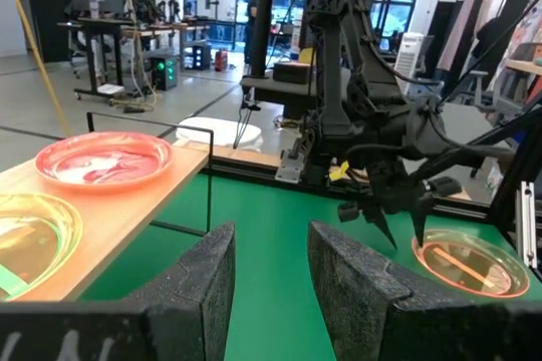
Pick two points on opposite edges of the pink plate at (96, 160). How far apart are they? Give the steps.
Real size ≈ 15.0 cm
Opposite edges: (35, 161), (170, 161)
Apparent size = 170 - 35 = 135 px
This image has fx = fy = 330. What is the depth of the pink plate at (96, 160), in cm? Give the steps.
Depth = focal length · real size / apparent size = 330 · 15.0 / 135 = 36.7 cm
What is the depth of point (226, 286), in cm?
8.4
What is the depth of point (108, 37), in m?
3.699
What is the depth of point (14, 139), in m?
2.602
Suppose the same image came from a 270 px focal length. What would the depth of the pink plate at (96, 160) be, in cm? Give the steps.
Depth = focal length · real size / apparent size = 270 · 15.0 / 135 = 30.0 cm
